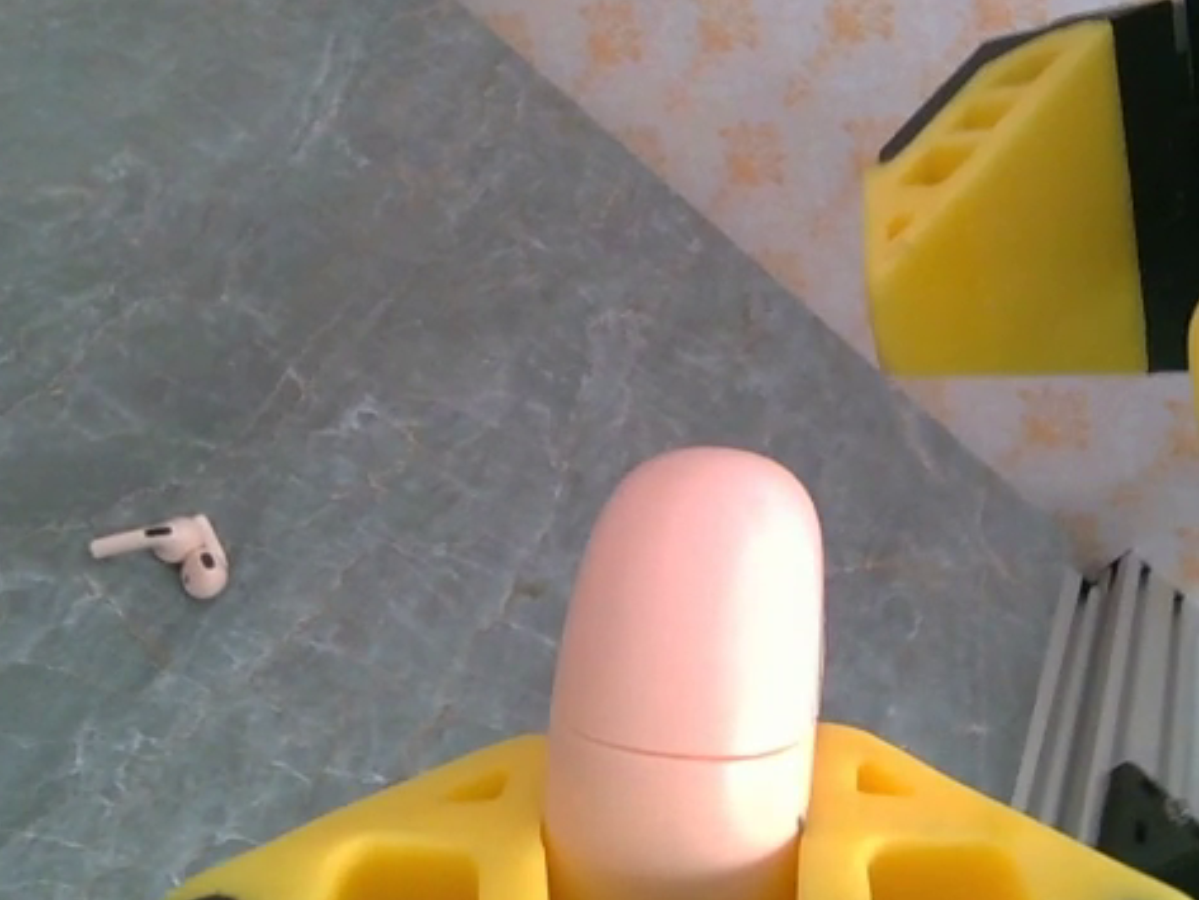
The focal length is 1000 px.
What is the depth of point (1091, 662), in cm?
60.8
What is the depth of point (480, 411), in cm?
44.9
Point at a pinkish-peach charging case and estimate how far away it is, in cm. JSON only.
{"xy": [690, 655], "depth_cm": 7.0}
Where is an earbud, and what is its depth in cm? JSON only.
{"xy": [183, 541], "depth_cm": 32.0}
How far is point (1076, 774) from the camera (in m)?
0.519
